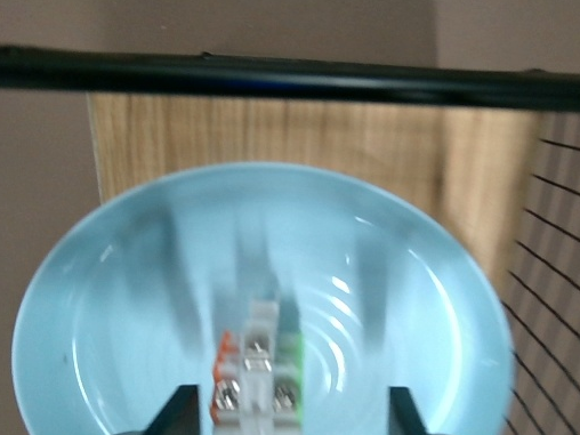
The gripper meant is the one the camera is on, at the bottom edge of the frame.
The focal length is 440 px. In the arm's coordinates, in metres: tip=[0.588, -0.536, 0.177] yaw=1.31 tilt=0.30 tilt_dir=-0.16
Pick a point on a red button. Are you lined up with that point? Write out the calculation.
Red button: pixel (258, 401)
Where the gripper would land: (293, 421)
Offset right in the image: about -0.010 m
Offset up in the image: about 0.016 m
Image right, in the arm's axes = (cos(yaw), sin(yaw)) = (cos(1.31), sin(1.31)) = (0.258, 0.966)
Image up, in the arm's axes = (-sin(yaw), cos(yaw)) = (-0.966, 0.258)
Move = offset right * image right + offset up * image up = -0.010 * (0.258, 0.966) + 0.016 * (-0.966, 0.258) = (-0.018, -0.006) m
New position = tip + move = (0.588, -0.536) + (-0.018, -0.006) = (0.570, -0.542) m
Length of the move = sqrt((-0.018)^2 + (-0.006)^2) = 0.019 m
Lined up (within 0.02 m)? 0.019 < 0.02, so yes
